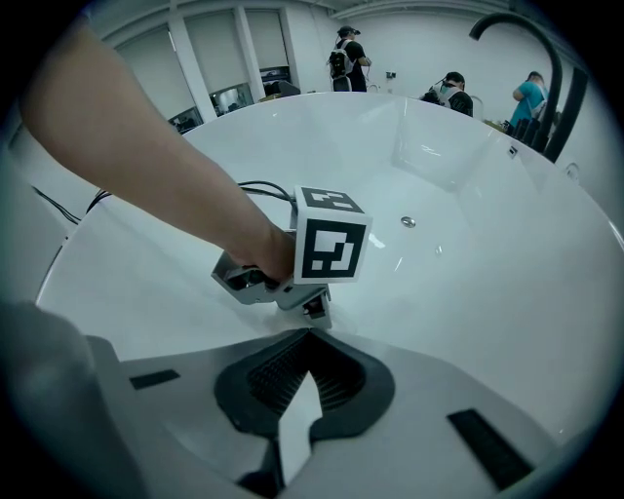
Depth order question: does the surface at (303,148) come after the surface at (187,312) going away from the camera? Reply YES or NO.
YES
From this vantage point, how far off is the small round metal drain seen at (409,221), in cm? Roughly is fine. Just the number.
55
What's the additional depth of the surface at (209,292) compared with the surface at (292,299), in cm? Roughly is fine. Just the number.
22
How far is the surface at (416,288) to the small round metal drain seen at (409,221), in cm? Roughly is fine. Just the number.
31
